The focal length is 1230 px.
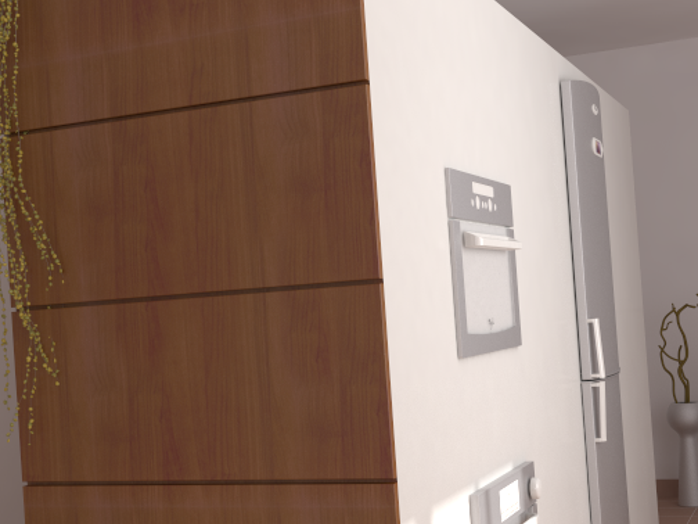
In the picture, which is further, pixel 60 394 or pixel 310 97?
pixel 60 394

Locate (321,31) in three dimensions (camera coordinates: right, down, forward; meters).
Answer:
(-0.06, -0.47, 2.51)

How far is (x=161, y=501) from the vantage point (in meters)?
2.63

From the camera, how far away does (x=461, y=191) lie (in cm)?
303

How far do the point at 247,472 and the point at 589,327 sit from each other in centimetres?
206

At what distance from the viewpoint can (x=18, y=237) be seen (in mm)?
2776

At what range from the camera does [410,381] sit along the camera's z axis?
2.59m

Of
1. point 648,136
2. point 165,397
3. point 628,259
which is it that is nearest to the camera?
point 165,397

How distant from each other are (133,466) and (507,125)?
156cm

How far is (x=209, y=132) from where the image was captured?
102 inches

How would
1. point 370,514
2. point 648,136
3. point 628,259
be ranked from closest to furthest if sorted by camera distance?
point 370,514 < point 628,259 < point 648,136

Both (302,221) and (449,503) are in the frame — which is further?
(449,503)

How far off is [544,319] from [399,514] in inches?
60.0

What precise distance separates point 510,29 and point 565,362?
1123mm

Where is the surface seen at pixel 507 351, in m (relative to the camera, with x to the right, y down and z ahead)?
(0.43, 0.25, 3.39)

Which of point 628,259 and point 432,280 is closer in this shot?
point 432,280

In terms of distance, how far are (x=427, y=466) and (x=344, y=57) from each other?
2.90 ft

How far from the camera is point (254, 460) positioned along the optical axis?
256 centimetres

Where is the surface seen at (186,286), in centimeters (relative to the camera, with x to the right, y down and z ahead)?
(-35, 5, 262)

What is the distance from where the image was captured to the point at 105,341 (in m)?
2.69

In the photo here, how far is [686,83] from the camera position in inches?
270

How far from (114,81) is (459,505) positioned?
124 centimetres

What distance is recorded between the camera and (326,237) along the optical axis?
8.21 ft
